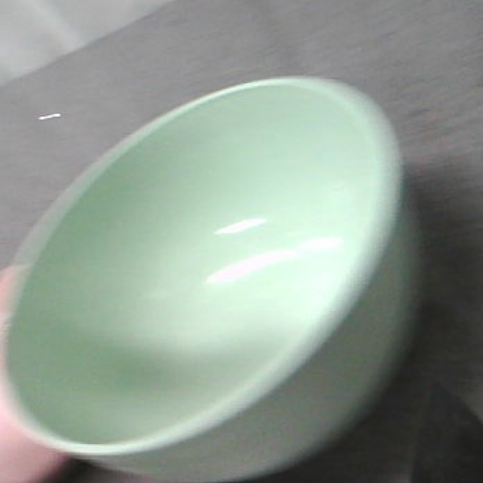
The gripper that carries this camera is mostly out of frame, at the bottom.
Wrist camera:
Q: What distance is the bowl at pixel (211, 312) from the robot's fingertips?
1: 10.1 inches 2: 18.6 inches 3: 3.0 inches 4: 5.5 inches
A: 1
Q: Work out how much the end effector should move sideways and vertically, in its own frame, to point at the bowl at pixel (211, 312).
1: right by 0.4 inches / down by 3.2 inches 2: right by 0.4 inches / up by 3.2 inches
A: 1
